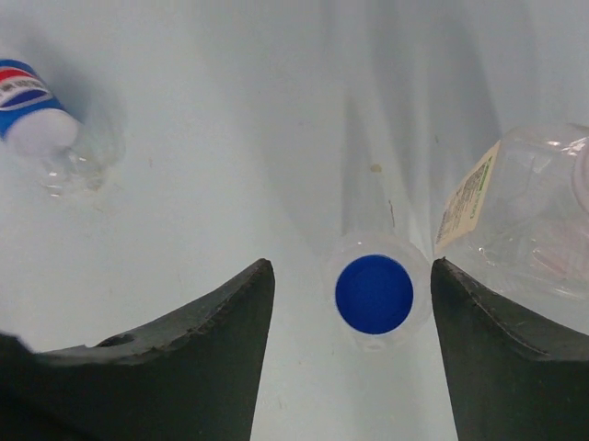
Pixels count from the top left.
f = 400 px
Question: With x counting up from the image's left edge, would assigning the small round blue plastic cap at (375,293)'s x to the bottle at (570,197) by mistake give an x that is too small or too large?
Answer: too small

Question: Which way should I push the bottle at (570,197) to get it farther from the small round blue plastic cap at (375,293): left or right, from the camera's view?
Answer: right

